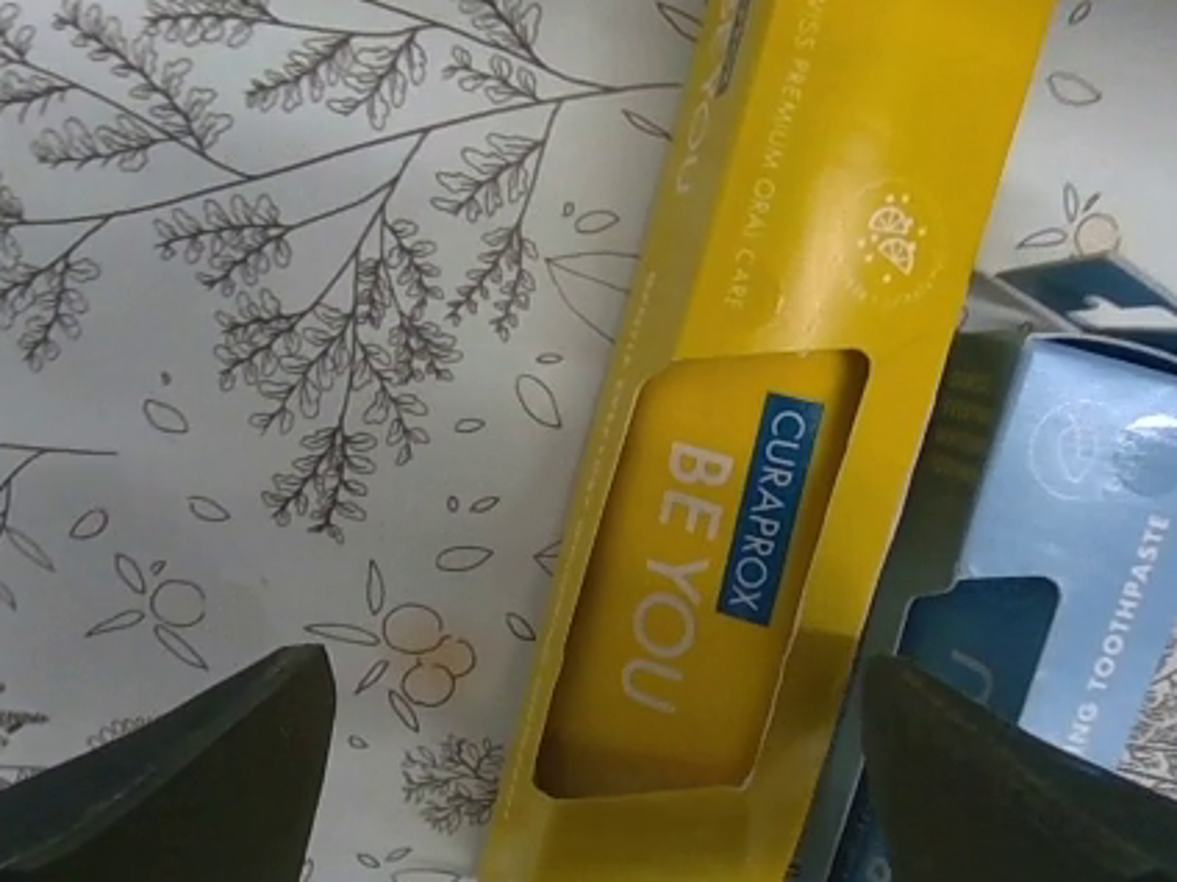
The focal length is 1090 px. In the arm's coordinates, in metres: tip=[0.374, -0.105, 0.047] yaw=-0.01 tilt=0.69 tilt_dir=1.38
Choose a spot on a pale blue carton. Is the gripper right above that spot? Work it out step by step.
Pale blue carton: pixel (1097, 592)
Spot straight below the gripper: (584, 657)
Gap right in the picture ≈ 0.066 m
Gap up in the picture ≈ 0.014 m
Picture right, in the arm's axes = (cos(yaw), sin(yaw)) = (cos(-0.01), sin(-0.01)) = (1.000, -0.010)
Picture up, in the arm's axes = (-sin(yaw), cos(yaw)) = (0.010, 1.000)
Move = gap right · picture right + gap up · picture up = 0.066 · (1.000, -0.010) + 0.014 · (0.010, 1.000) = (0.066, 0.013) m
Target = tip + move = (0.374, -0.105) + (0.066, 0.013) = (0.440, -0.092) m
Distance to move = √(0.066² + 0.013²) = 0.067 m
Lined up (within 0.02 m)? 0.067 ≥ 0.02, so no
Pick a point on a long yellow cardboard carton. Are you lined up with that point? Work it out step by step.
Long yellow cardboard carton: pixel (764, 481)
Spot straight below the gripper: (584, 657)
Gap right in the picture ≈ 0.023 m
Gap up in the picture ≈ 0.027 m
Picture right, in the arm's axes = (cos(yaw), sin(yaw)) = (cos(-0.01), sin(-0.01)) = (1.000, -0.010)
Picture up, in the arm's axes = (-sin(yaw), cos(yaw)) = (0.010, 1.000)
Move = gap right · picture right + gap up · picture up = 0.023 · (1.000, -0.010) + 0.027 · (0.010, 1.000) = (0.023, 0.027) m
Target = tip + move = (0.374, -0.105) + (0.023, 0.027) = (0.397, -0.078) m
Distance to move = √(0.023² + 0.027²) = 0.035 m
Lined up (within 0.02 m)? 0.035 ≥ 0.02, so no
